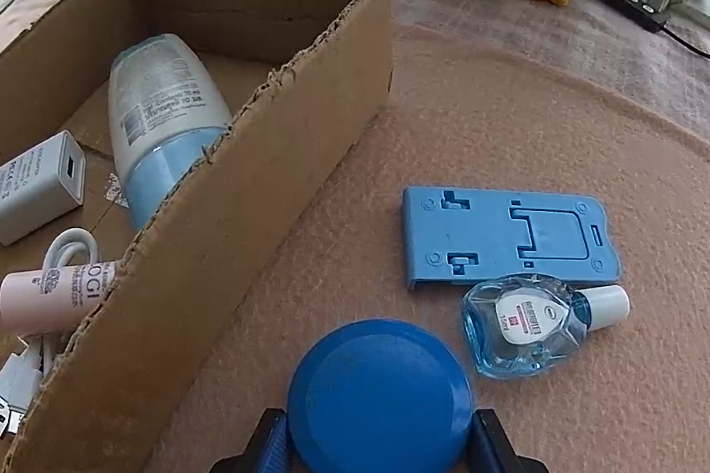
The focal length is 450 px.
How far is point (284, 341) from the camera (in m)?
0.137
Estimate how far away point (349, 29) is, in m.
0.108
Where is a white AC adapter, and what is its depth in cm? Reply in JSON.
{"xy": [33, 187], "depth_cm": 13.8}
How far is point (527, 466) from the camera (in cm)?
8.9
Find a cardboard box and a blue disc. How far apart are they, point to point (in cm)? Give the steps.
Cardboard box: at (288, 26), depth ≈ 16.5 cm
Blue disc: at (377, 401), depth ≈ 11.2 cm
Offset across the image ≈ 15.0 cm
Depth offset = 16.5 − 11.2 = 5.3 cm
Total distance = √(offset across the image² + depth offset²) = √(15.0² + 5.3²) = 15.9 cm
